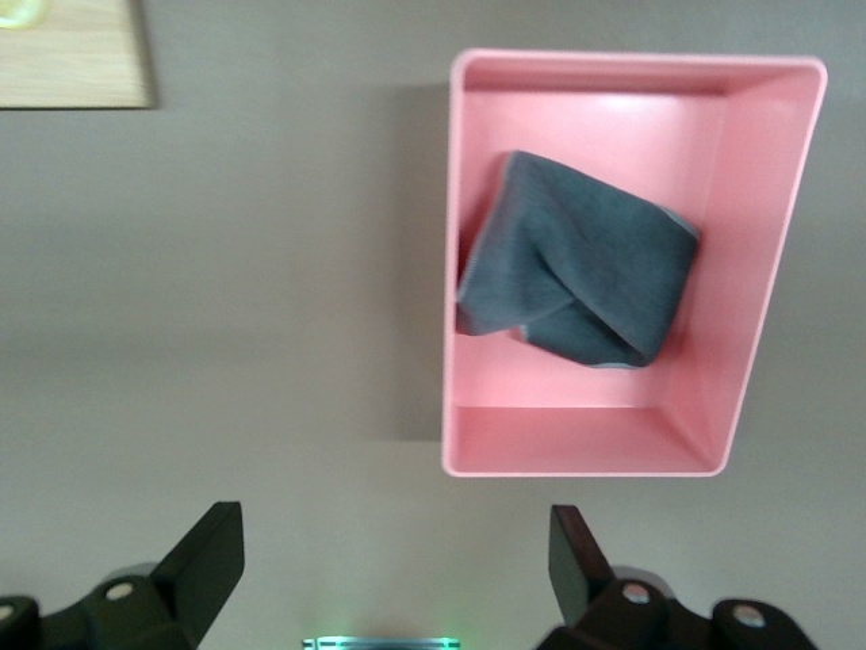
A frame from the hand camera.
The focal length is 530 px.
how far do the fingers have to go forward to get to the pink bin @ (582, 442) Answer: The forward offset of the pink bin @ (582, 442) from the gripper's fingertips along the approach axis is 30.6 cm.
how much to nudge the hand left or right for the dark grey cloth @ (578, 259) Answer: The lateral shift required before the jaws line up with the dark grey cloth @ (578, 259) is 13.6 cm to the right.
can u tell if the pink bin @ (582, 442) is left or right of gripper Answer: In this image, the pink bin @ (582, 442) sits on the gripper's right.
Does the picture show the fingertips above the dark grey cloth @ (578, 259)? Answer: No.
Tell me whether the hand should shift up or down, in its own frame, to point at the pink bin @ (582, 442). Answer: To aim directly at the pink bin @ (582, 442), the end effector must shift, in its own frame, down.
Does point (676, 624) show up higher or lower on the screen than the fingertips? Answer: In the image, point (676, 624) appears lower than the fingertips.
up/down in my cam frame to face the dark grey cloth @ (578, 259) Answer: In this camera frame, the fingers aim at the dark grey cloth @ (578, 259) once they move up.
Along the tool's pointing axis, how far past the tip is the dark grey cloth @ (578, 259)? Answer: The approach depth from the fingertips to the dark grey cloth @ (578, 259) is about 29.9 cm.
